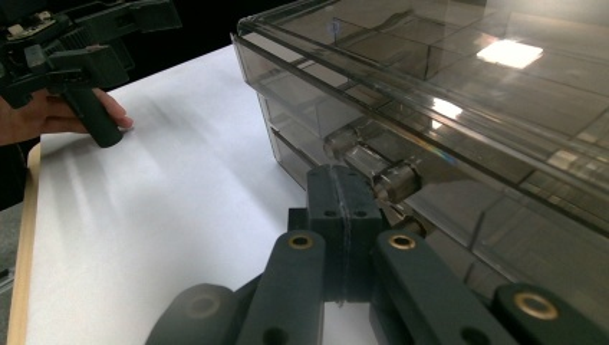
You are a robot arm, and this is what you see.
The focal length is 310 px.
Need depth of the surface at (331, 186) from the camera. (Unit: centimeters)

9.3 cm

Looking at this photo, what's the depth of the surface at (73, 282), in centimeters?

19.3 cm

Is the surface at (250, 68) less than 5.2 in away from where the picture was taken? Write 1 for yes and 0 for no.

0

